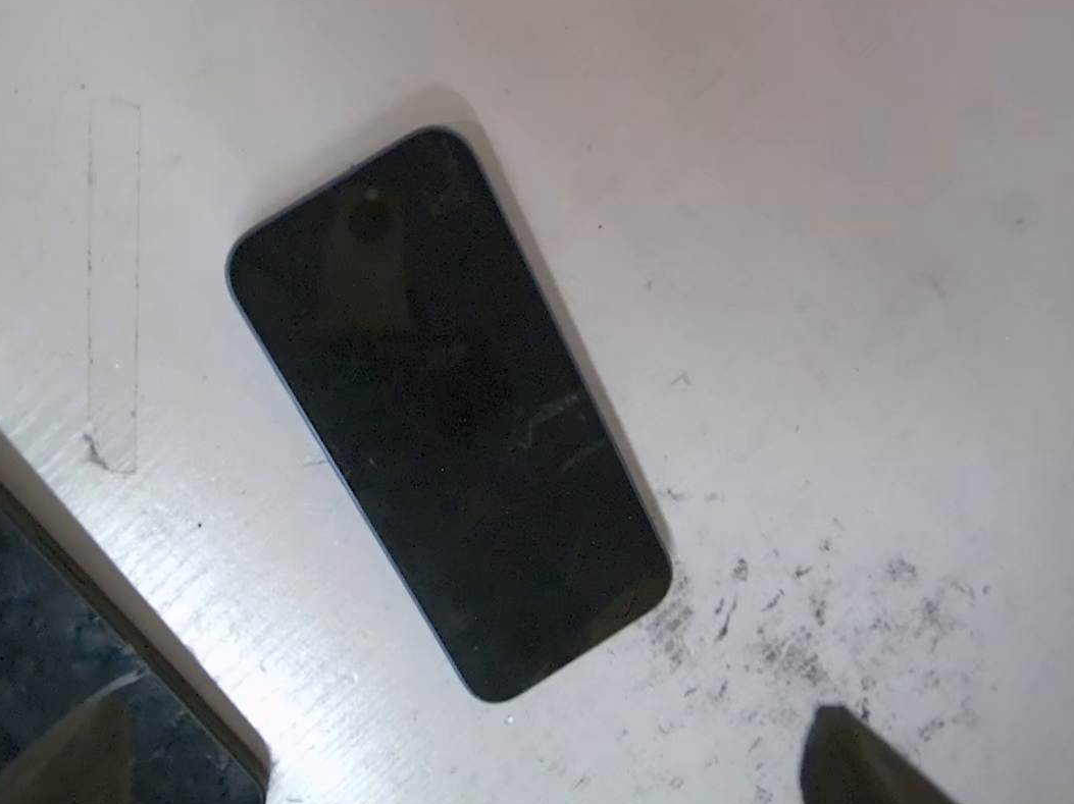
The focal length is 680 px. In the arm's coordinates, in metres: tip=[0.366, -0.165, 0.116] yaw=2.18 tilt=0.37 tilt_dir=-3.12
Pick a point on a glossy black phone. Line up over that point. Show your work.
Glossy black phone: at (381, 285)
Going straight down, the gripper lands at: (389, 491)
Error right in the image ~ -0.001 m
Error up in the image ~ 0.053 m
Image right, in the arm's axes = (cos(yaw), sin(yaw)) = (cos(2.18), sin(2.18)) = (-0.572, 0.820)
Image up, in the arm's axes = (-sin(yaw), cos(yaw)) = (-0.820, -0.572)
Move = error right * image right + error up * image up = -0.001 * (-0.572, 0.820) + 0.053 * (-0.820, -0.572) = (-0.043, -0.031) m
Target = tip + move = (0.366, -0.165) + (-0.043, -0.031) = (0.323, -0.196) m
Length of the move = sqrt((-0.043)**2 + (-0.031)**2) = 0.053 m
Lined up already (within 0.02 m)? 0.053 >= 0.02, so no
